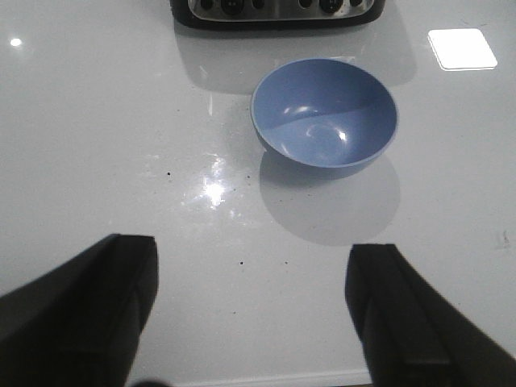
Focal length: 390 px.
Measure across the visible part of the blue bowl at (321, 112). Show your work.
Real span ≈ 13.4 cm
Edge pixels: (252, 105), (396, 121)
Span in the image = √((396 − 252)² + (121 − 105)²) = 145 px
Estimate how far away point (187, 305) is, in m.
0.320
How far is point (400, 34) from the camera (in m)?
0.514
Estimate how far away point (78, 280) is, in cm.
8.4
